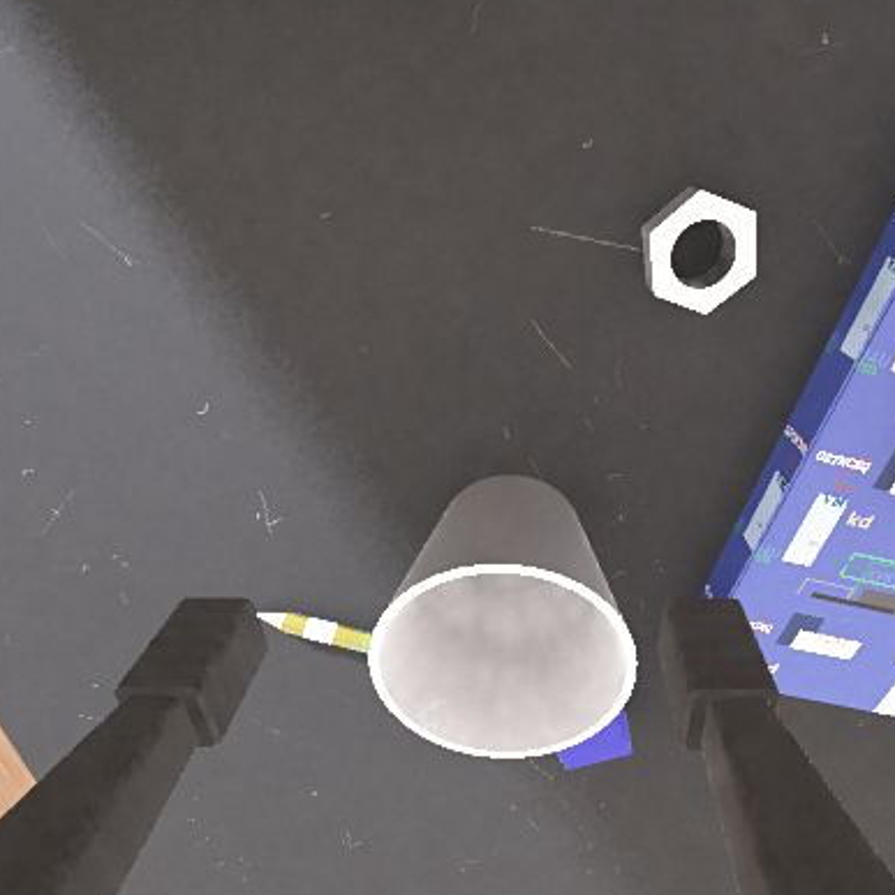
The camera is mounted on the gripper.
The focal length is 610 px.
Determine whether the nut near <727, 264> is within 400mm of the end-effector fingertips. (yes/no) Yes.
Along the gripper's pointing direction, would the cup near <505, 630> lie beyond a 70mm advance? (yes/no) Yes.
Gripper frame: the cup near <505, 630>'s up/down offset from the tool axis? 129mm down.
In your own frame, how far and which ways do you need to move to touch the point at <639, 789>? 74mm to the right; 275mm down; 159mm forward.
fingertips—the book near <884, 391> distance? ~191mm.
